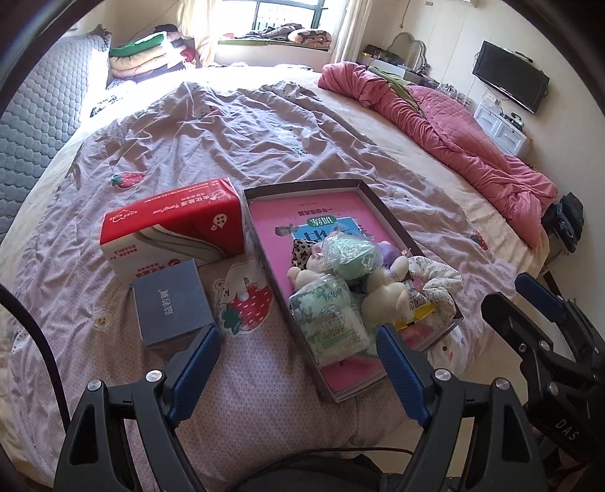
Operator: check: width of the green-printed tissue pack < 10 cm? Reply YES or NO.
Robot: YES
Operator: What's nearer the camera in this picture, the green-printed tissue pack or the shallow dark cardboard box at [373, 195]?
Robot: Going with the green-printed tissue pack.
Operator: Compare the depth of the pink quilt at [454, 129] and the dark blue small box at [172, 303]. Which is farther?
Robot: I think the pink quilt.
Operator: Please tell me the depth of the cream plush toy as seen from the camera.
Robot: Depth: 21.3 cm.
